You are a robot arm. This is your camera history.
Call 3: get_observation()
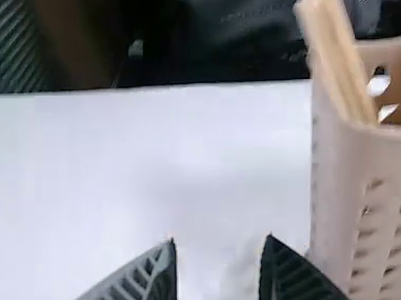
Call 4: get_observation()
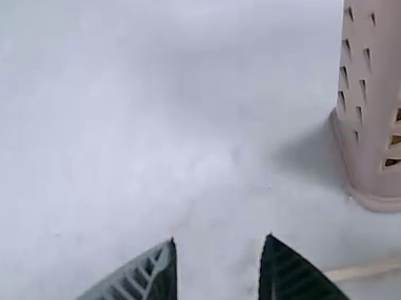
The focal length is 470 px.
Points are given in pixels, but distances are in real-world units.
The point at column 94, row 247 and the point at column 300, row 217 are ten centimetres apart.
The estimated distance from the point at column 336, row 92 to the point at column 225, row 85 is seven centimetres.
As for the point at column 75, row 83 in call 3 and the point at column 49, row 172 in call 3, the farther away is the point at column 75, row 83 in call 3.
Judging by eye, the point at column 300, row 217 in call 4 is twenty-three centimetres from the camera.
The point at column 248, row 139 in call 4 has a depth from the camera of twenty-six centimetres.
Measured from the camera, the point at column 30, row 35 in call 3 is one hundred one centimetres away.
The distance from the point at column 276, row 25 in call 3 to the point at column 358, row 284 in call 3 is fifty-five centimetres.
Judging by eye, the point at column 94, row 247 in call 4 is twenty-three centimetres from the camera.
